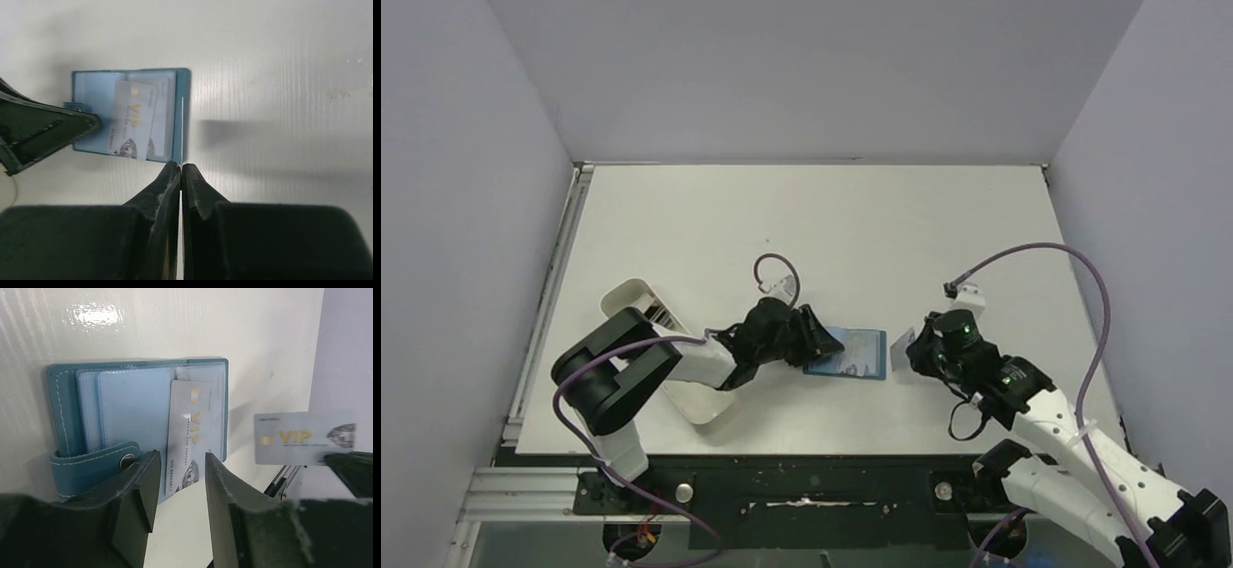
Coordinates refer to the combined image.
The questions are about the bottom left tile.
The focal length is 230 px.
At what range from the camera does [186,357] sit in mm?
176

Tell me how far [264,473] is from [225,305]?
0.278 m

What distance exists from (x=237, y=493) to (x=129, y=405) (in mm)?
87

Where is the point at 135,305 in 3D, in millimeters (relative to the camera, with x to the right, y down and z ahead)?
(-31, -73, 134)

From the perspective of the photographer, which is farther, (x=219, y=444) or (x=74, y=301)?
(x=219, y=444)

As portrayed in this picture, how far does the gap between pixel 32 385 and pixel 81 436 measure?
0.032 metres

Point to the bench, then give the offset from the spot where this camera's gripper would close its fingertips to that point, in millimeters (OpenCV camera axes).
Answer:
(175,323), offset (-4, -92, 12)

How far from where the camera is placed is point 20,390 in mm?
98

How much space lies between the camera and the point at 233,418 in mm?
257

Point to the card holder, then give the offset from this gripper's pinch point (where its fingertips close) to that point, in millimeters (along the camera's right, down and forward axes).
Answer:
[61, 405], offset (-56, -28, -40)

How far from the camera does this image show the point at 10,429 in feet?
0.321

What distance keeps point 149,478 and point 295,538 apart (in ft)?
0.297

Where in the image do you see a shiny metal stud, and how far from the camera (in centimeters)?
[125, 460], 13.3 centimeters

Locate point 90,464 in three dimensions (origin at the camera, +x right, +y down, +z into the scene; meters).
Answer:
(-0.049, 0.018, 0.116)

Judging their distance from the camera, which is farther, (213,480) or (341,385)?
(341,385)

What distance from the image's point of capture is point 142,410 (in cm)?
14.6

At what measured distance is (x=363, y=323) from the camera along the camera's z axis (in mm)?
493

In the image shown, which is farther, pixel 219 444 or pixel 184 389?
pixel 219 444

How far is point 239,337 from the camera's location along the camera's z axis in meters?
0.234

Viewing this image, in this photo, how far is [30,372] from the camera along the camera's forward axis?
0.100 m
